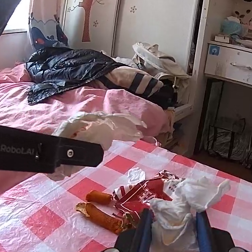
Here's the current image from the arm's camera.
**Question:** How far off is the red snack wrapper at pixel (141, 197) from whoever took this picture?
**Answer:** roughly 32.9 centimetres

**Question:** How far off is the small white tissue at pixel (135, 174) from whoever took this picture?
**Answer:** roughly 39.5 centimetres

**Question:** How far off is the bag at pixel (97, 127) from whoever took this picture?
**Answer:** roughly 15.3 centimetres

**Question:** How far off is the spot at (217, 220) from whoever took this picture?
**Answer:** roughly 29.0 centimetres

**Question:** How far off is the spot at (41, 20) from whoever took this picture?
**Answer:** roughly 129.5 centimetres

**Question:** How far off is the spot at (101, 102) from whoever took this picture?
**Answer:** roughly 71.7 centimetres

